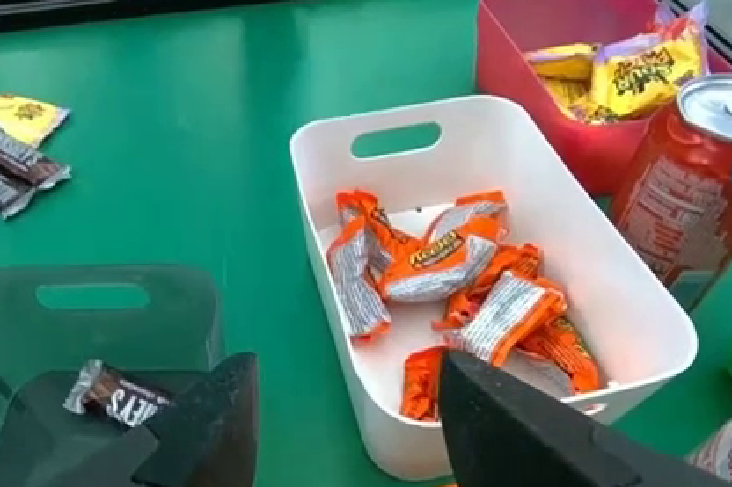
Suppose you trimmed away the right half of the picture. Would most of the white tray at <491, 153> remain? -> no
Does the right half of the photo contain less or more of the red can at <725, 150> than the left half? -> more
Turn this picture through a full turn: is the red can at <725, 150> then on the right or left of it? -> right
